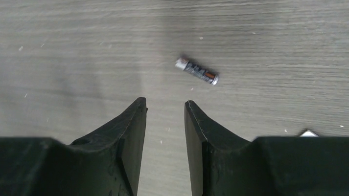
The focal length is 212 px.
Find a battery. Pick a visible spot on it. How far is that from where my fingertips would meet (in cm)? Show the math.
Where the fingertips would meet: at (164, 102), depth ≈ 14.9 cm
Battery: at (197, 71), depth ≈ 19.9 cm
Ahead = object depth - fingertip depth = 19.9 - 14.9 = 5.0 cm
Right of the fingertips ≈ 2.9 cm
Down from the fingertips ≈ -2.4 cm
Distance = √(ahead² + right² + down²) = √(5.0² + 2.9² + (-2.4)²) = 6.3 cm
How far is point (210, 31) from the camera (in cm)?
18.7
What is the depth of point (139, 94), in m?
0.238
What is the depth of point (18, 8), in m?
0.238
